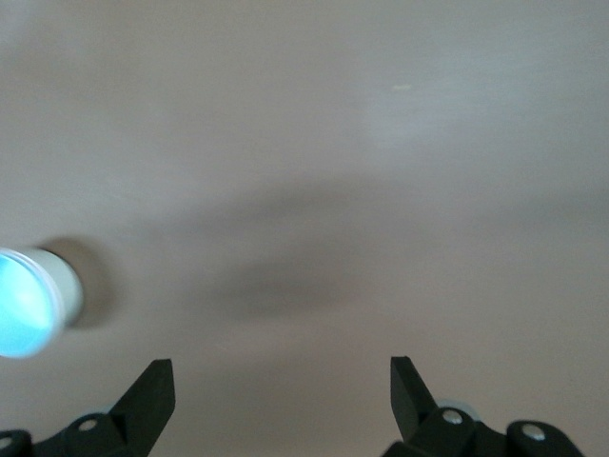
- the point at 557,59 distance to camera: 32 centimeters.
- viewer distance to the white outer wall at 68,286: 43 centimeters.
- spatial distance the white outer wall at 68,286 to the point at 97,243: 6 centimeters.
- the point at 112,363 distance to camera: 47 centimeters.
